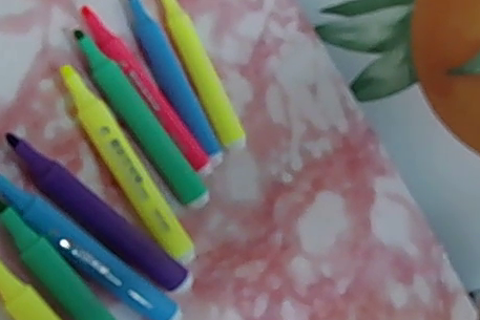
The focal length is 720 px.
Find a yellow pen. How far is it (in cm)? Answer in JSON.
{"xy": [97, 120], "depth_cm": 36.0}
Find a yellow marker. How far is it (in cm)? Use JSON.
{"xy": [22, 302], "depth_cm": 28.0}
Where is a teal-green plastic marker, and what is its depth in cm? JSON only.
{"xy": [41, 258], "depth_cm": 29.7}
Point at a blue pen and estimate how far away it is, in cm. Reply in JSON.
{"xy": [41, 217], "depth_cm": 30.4}
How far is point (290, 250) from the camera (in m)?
0.479
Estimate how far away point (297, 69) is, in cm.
60.1
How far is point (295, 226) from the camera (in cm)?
49.8
